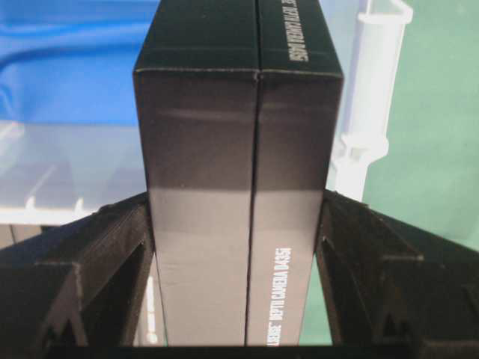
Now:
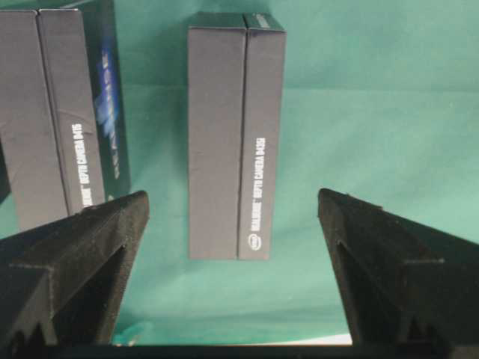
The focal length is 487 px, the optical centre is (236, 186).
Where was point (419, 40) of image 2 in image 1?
[388, 201]
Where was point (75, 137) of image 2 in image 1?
[147, 285]
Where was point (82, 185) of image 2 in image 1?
[149, 313]
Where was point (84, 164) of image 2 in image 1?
[152, 300]
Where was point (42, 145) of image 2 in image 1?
hidden
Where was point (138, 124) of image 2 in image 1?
hidden
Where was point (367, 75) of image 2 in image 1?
hidden
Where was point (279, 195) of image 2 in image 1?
hidden
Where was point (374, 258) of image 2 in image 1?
on the gripper
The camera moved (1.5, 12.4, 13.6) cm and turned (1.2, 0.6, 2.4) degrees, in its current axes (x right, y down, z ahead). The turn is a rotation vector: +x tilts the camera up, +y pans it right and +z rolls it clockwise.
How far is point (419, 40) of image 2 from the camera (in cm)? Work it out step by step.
Match in image 1: (388, 201)
Lens distortion: small
With the camera's turn undone = (388, 201) rotated by (-1.2, -0.6, -2.4) degrees = (383, 205)
Shift in y = 205 - 40 = 165 px
Pixels from centre = 205 - 186 = 19 px
Depth = (focal length * move down - pixels from centre * move ahead) / shift = (487 * 12.4 - 19 * 13.6) / 165 = (6038.8 - 258.4) / 165 = 5780.4 / 165 = 35.0 cm
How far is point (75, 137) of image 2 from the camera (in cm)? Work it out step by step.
Match in image 1: (147, 285)
Lens distortion: small
With the camera's turn undone = (147, 285) rotated by (-1.2, -0.6, -2.4) degrees = (146, 300)
Shift in y = 300 - 137 = 163 px
Pixels from centre = 300 - 186 = 114 px
Depth = (focal length * move down - pixels from centre * move ahead) / shift = (487 * 12.4 - 114 * 13.6) / 163 = (6038.8 - 1550.4) / 163 = 4488.4 / 163 = 27.5 cm
